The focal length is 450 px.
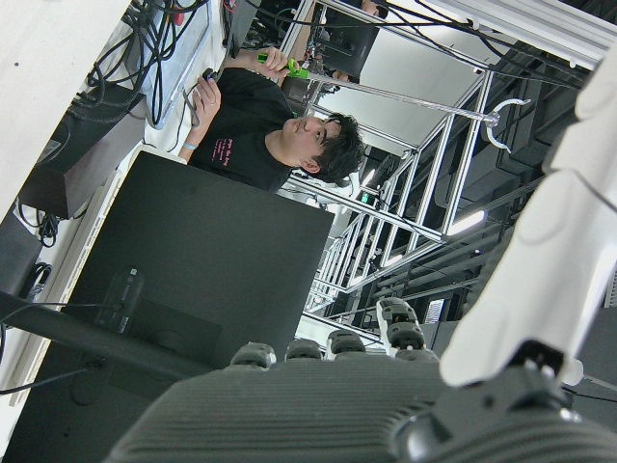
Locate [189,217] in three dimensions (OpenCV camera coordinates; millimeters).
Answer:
(-175, -25, 649)

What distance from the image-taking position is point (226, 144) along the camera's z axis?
144.4cm

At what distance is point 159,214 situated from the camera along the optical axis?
64.9cm

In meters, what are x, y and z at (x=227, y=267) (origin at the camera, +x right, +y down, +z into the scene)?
(-0.117, 0.046, 0.632)

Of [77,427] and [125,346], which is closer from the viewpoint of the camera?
[125,346]

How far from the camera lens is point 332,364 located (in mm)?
100

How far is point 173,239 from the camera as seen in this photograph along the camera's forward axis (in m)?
0.640

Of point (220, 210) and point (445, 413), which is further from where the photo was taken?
point (220, 210)

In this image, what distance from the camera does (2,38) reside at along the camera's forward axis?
1.185ft

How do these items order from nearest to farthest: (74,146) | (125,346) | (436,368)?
(436,368), (125,346), (74,146)

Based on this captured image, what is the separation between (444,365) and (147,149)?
0.922 metres

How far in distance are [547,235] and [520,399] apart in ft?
0.091

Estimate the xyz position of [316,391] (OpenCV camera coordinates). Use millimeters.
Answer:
(1, 32, 91)

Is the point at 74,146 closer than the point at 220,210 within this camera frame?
Yes

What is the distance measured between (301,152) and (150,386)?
37.59 inches

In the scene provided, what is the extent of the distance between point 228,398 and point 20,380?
0.829 m

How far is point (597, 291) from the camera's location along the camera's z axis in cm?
7.4

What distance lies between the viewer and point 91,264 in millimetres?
629

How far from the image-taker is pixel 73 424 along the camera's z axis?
58.7 cm

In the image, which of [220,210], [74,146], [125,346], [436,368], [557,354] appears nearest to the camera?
[557,354]

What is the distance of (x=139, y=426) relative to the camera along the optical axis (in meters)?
0.084

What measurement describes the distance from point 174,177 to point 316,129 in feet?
2.534

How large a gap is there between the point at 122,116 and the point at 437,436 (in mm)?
666
